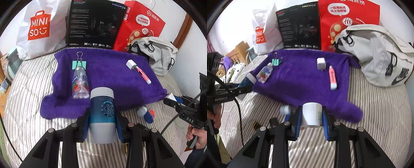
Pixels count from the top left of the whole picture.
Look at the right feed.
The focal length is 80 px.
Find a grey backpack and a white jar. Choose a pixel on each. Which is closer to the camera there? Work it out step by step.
Grey backpack: at (375, 54), depth ≈ 14.3 cm
White jar: at (311, 115), depth ≈ 9.4 cm
Compare the depths: 9.4 < 14.3
Closer: white jar
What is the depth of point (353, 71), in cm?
24.4
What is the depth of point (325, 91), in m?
0.203
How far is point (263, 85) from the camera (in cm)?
23.9
